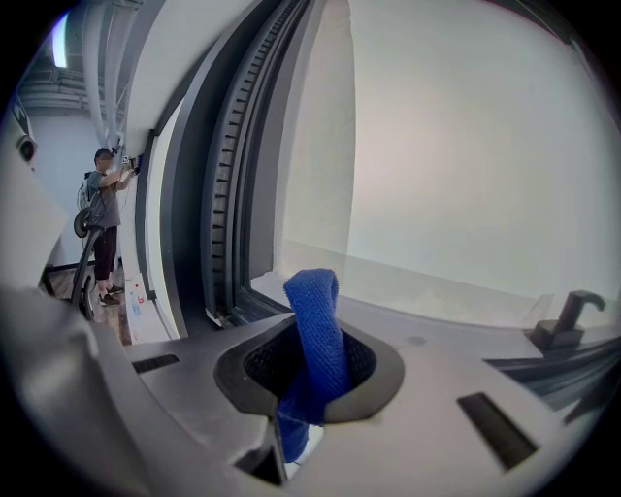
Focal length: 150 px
Q: Depth reading at point [360, 243] in mm?
A: 142 millimeters
Q: What's the camera depth reading for point [257, 185] in mm?
A: 136 millimeters
Q: Guess how far point [290, 113] is from the lens. [mm]
A: 149 millimeters
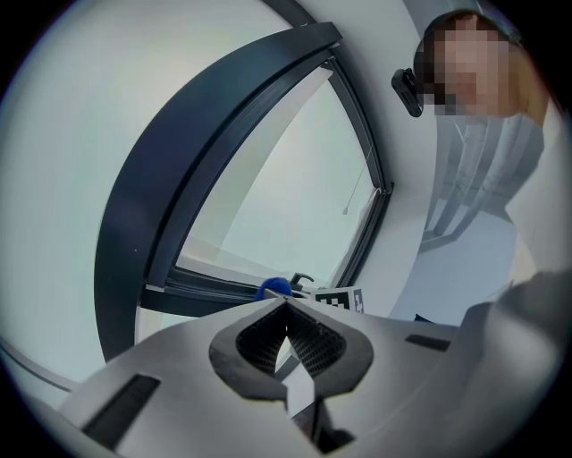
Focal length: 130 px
Q: Depth reading at point [256, 188] in mm?
A: 321 millimeters
Q: What's the camera depth reading for point [368, 137] in mm?
A: 456 millimeters
Q: Guess how far point [401, 187] is from the lens. [mm]
A: 712 millimeters
